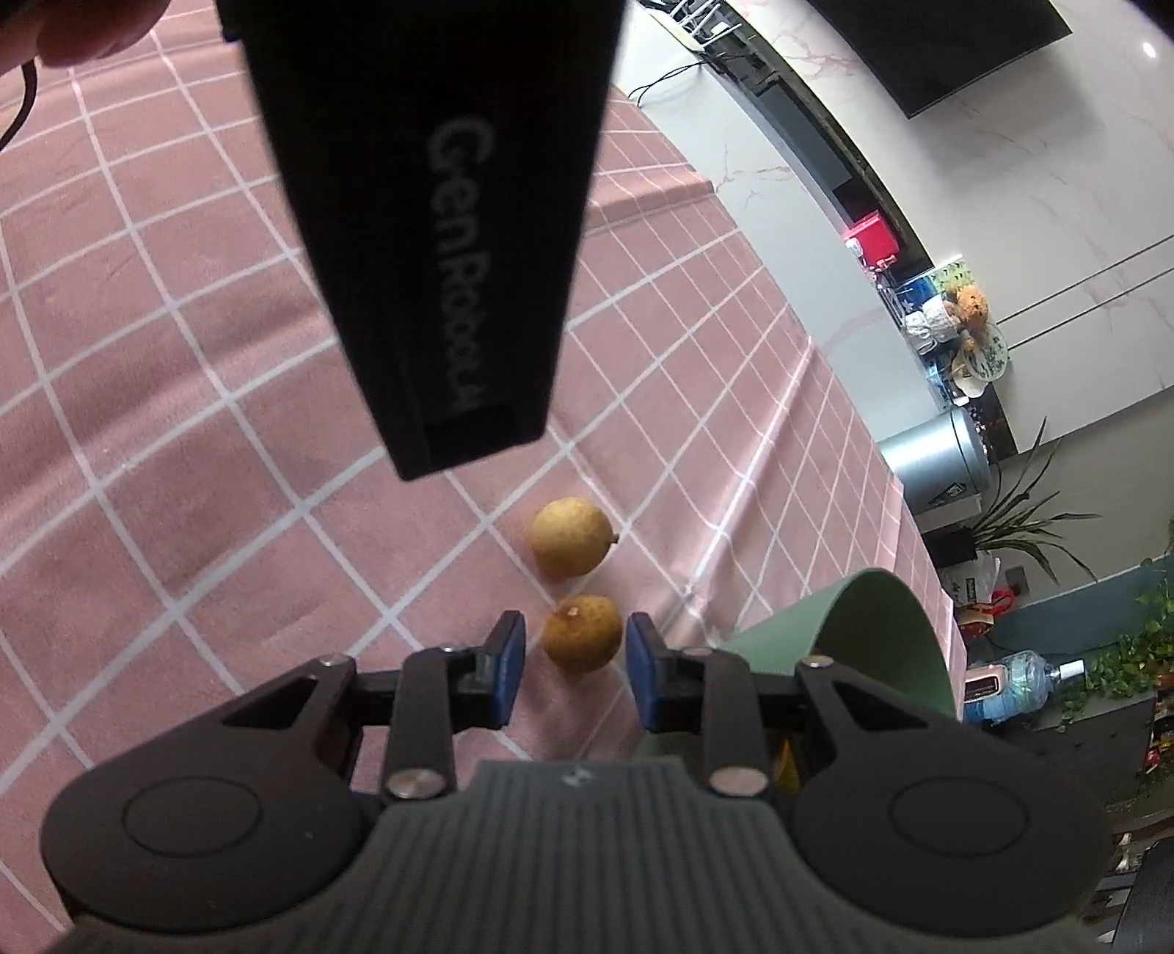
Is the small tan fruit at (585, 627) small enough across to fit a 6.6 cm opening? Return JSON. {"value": true}
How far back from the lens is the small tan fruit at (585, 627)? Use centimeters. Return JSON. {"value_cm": 17.0}
